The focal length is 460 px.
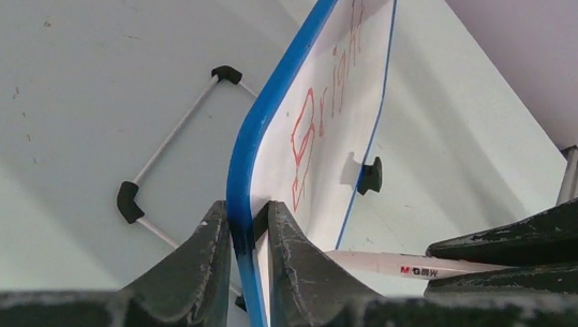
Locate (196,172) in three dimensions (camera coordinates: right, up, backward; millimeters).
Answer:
(-66, -6, -322)

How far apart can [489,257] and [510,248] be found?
1.0 centimetres

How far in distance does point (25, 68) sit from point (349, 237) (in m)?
0.269

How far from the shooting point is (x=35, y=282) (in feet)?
0.774

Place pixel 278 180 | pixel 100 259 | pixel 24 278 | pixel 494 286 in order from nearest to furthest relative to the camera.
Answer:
pixel 278 180 → pixel 494 286 → pixel 24 278 → pixel 100 259

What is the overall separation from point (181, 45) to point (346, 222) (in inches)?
7.68

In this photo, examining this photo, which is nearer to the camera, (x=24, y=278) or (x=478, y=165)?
(x=24, y=278)

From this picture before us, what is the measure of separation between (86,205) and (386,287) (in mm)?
244

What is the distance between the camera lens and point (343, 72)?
234 millimetres

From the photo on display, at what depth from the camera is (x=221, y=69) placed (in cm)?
37.3

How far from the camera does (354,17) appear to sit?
23.2 cm

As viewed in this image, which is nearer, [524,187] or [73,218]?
[73,218]

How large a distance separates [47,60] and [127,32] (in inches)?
2.64

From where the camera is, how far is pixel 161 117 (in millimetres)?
325

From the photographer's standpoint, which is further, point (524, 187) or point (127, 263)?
point (524, 187)

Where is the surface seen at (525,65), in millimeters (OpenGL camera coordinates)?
(371, 154, -747)

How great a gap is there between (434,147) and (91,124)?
1.215ft

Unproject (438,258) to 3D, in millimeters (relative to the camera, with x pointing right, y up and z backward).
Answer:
(63, -41, -203)

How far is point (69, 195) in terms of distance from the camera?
26.4 centimetres

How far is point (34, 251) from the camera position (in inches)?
9.50

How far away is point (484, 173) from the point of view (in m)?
0.564

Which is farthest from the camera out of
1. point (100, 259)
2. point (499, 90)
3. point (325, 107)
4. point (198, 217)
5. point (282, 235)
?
point (499, 90)

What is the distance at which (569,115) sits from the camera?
2.473 feet
